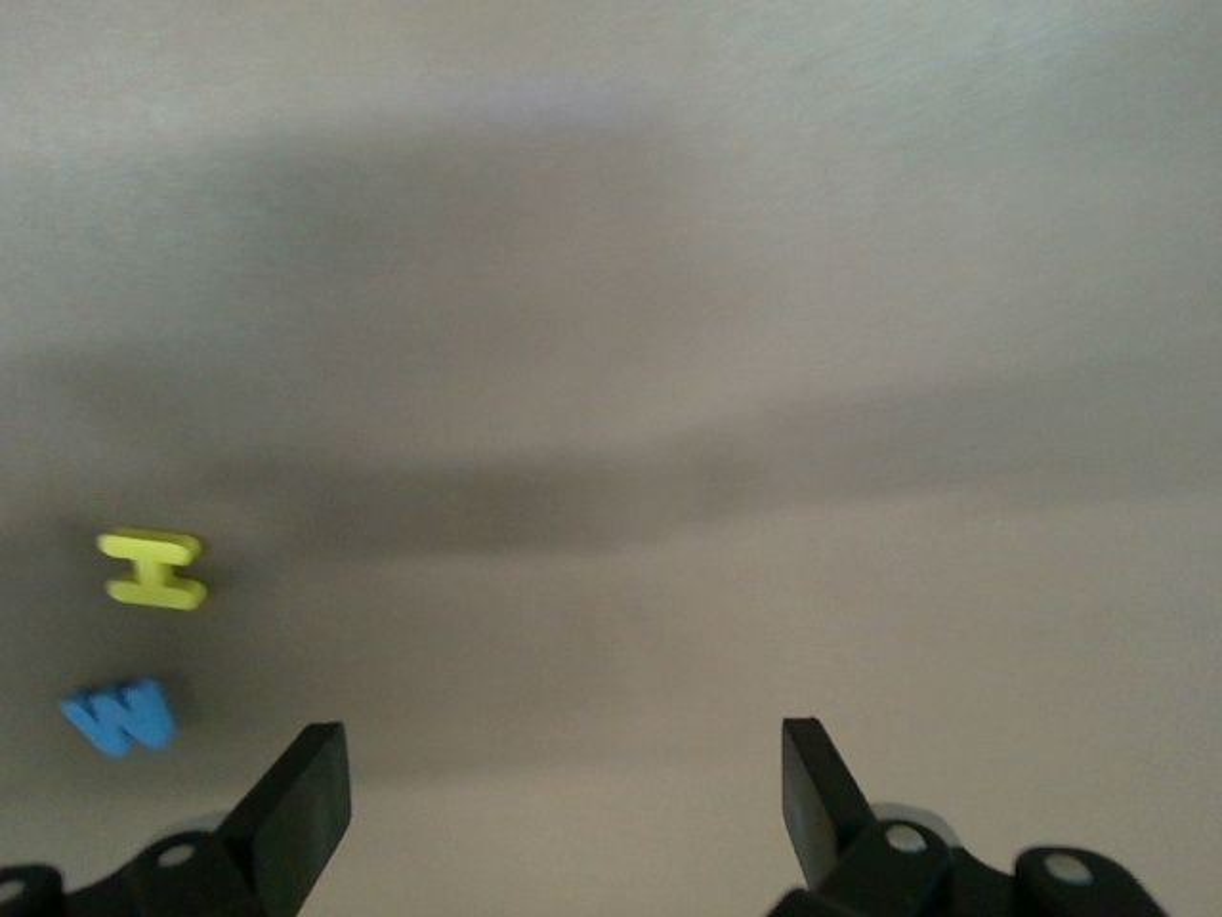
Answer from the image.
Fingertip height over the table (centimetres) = 11
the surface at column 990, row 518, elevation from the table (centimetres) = 0
